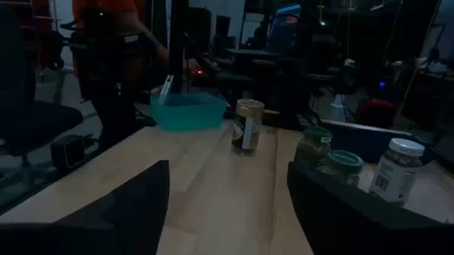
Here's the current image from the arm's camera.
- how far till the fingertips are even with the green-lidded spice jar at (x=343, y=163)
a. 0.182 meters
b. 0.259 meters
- a
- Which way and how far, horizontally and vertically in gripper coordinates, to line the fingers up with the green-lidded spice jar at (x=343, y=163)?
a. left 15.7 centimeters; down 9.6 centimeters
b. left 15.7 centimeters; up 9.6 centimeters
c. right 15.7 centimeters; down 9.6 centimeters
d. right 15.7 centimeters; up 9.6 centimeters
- c
